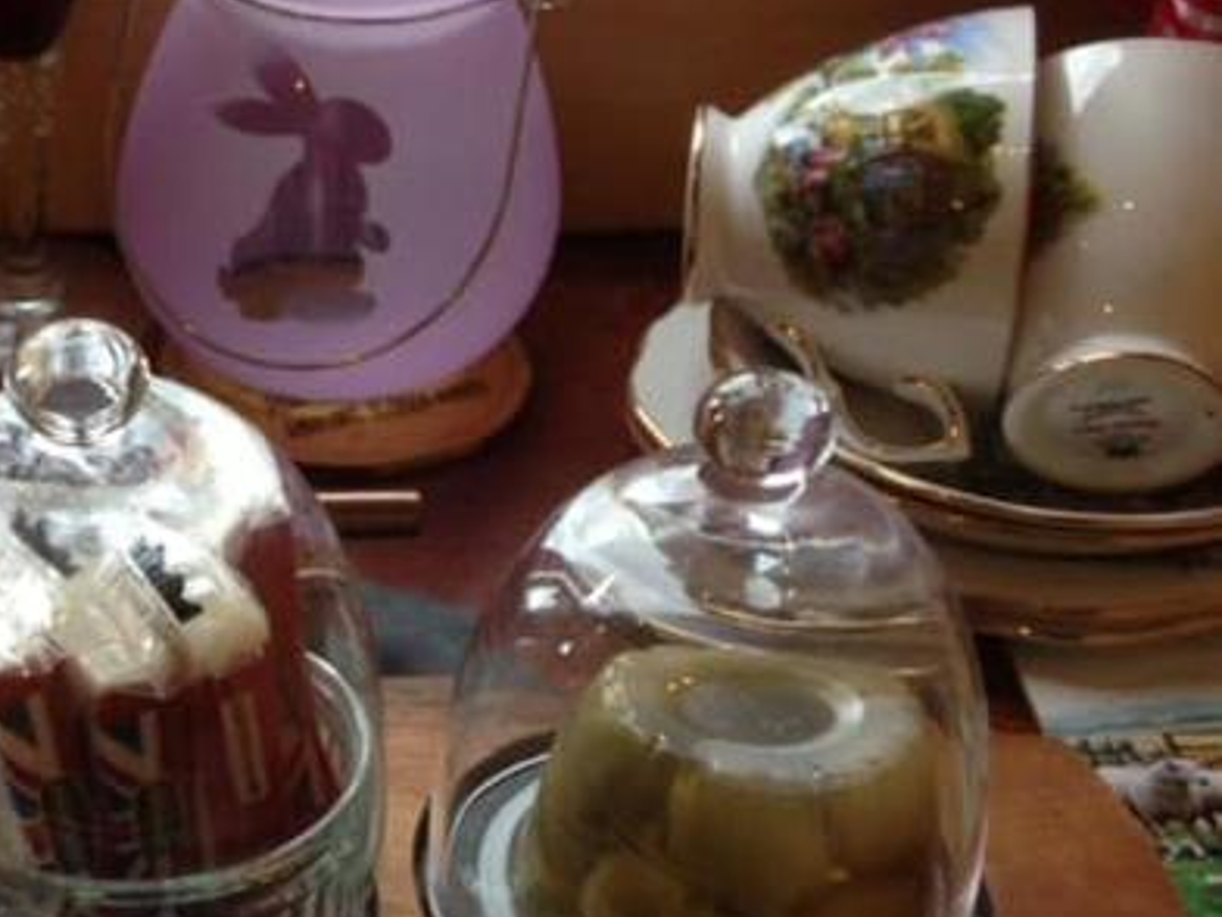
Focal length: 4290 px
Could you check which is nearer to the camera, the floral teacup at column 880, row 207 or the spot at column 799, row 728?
spot at column 799, row 728

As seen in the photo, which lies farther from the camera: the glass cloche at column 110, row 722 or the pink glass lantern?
pink glass lantern

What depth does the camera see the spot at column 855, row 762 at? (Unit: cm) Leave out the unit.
67.9

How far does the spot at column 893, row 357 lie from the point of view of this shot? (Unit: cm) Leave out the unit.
80.5

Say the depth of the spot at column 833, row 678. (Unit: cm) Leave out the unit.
69.8

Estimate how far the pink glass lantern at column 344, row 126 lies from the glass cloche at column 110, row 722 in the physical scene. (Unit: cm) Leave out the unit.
23.5

